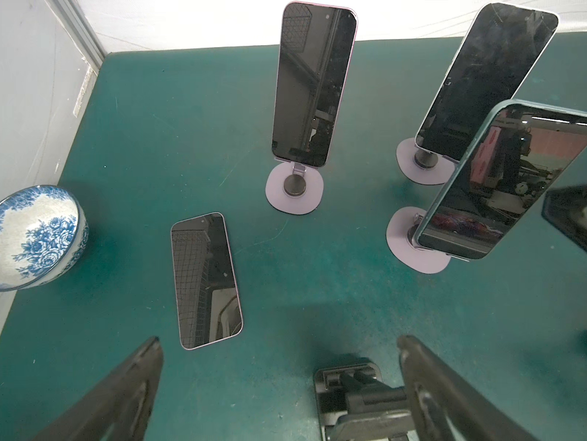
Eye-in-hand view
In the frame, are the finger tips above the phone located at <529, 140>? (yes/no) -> no
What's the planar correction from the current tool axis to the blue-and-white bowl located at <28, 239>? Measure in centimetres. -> 32.1 centimetres left, 8.3 centimetres down
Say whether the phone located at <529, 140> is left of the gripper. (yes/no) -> no
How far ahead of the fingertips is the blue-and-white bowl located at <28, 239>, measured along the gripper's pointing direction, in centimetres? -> 20.3 centimetres
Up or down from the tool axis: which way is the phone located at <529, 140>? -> up
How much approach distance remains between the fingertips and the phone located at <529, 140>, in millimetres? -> 129 millimetres
